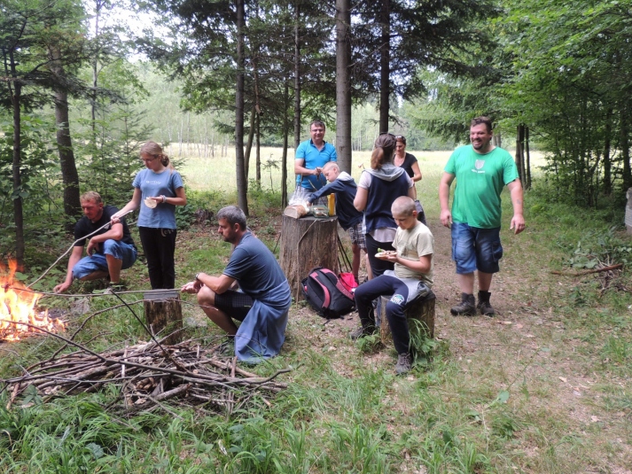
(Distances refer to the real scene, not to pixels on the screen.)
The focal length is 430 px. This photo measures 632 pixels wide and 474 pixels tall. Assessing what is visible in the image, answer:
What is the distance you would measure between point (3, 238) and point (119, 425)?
15.9 feet

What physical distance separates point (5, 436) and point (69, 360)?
2.67 ft

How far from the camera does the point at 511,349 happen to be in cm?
415

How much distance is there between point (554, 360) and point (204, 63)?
955 cm

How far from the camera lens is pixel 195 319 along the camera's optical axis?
4786mm

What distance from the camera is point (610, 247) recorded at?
6.91 m

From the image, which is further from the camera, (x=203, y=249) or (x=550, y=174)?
(x=550, y=174)

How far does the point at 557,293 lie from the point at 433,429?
13.2 feet

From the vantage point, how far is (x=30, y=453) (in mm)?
2499

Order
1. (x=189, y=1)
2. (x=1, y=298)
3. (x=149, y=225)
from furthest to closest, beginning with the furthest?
(x=189, y=1) → (x=149, y=225) → (x=1, y=298)

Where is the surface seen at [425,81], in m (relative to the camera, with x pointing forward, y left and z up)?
(16.07, -4.09, 5.81)

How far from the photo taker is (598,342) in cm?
423

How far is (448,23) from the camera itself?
9.38 m

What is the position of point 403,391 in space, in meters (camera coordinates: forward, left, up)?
(3.30, -0.67, -1.18)

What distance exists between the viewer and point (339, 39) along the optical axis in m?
7.89

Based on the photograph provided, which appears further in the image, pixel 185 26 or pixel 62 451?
pixel 185 26

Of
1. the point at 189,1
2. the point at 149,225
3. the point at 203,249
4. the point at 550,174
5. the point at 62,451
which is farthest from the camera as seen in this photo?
the point at 550,174

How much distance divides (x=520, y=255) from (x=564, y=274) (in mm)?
1544

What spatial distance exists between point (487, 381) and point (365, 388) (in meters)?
1.02

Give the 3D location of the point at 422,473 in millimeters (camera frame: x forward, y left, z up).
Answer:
(2476, -609, -1358)

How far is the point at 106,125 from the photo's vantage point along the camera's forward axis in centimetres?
964

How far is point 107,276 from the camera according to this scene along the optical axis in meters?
5.86
